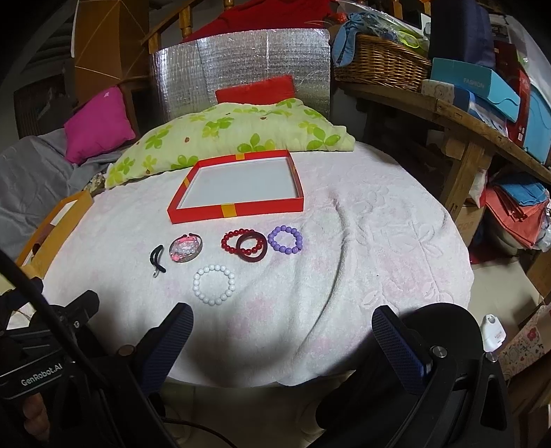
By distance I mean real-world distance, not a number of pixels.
pixel (316, 141) to pixel (143, 350) straight line: 0.685 m
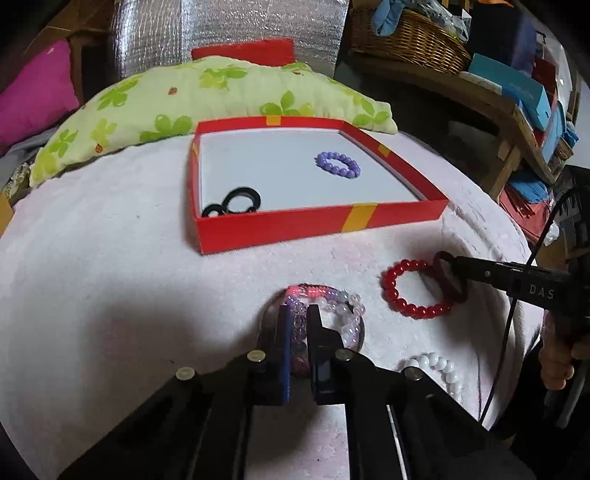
pixel (466, 298) to pixel (233, 352) straight line: 0.195 m
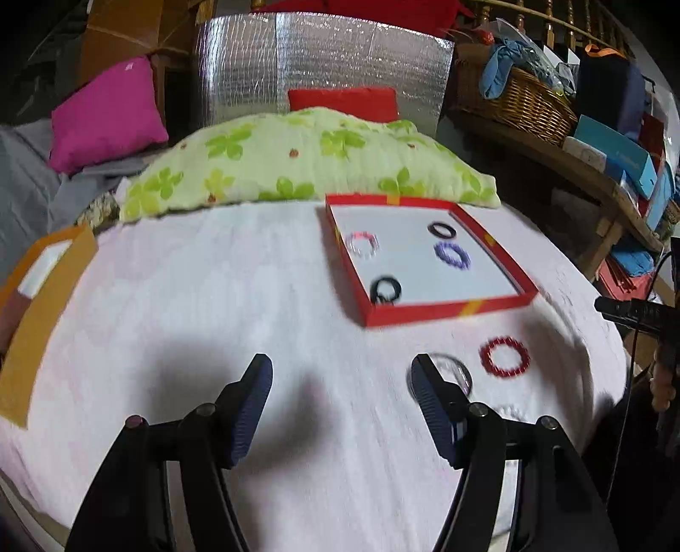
pixel (270, 486) to pixel (202, 151) straight line: 0.545 m
